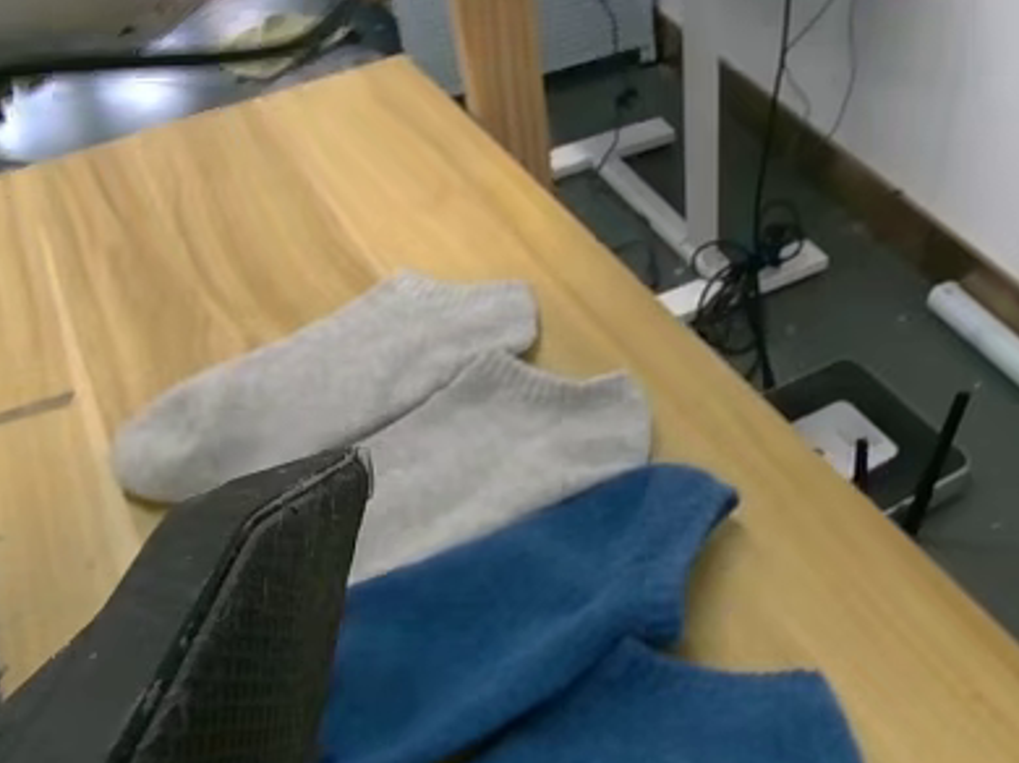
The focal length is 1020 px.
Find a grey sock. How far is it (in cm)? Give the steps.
Position in the image: (361, 367)
Endpoints: (125, 485), (521, 285)
Span in the image = √((521 - 125)² + (485 - 285)²) = 444 px
Real span ≈ 19.4 cm
Depth = focal length × real span / span in the image = 1020 × 19.4 / 444 = 44.6 cm
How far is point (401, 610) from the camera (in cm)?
34.3
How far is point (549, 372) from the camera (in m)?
0.457
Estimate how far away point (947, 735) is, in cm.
31.4
